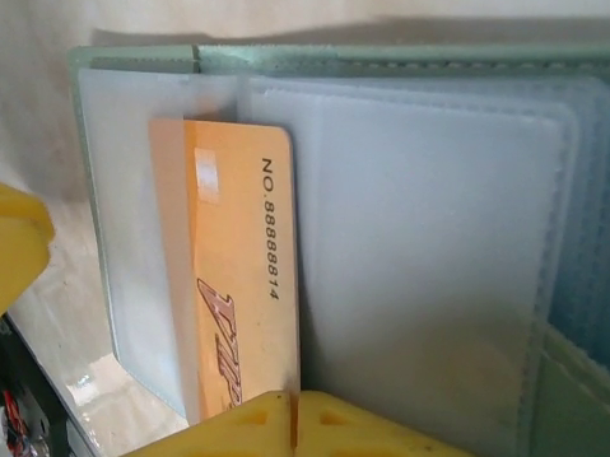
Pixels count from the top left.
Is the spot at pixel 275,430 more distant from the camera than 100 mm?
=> no
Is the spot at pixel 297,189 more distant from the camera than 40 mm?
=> yes
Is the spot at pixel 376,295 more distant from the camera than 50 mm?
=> yes
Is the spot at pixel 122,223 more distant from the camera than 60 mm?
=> yes
